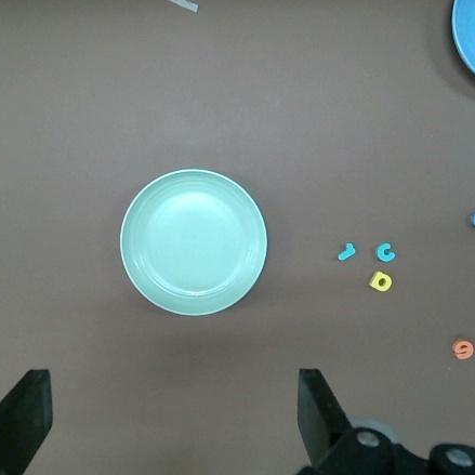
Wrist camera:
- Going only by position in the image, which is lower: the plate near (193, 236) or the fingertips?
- The fingertips.
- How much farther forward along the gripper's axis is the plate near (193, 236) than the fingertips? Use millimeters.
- Roughly 419 mm.
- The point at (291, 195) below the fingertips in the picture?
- No.
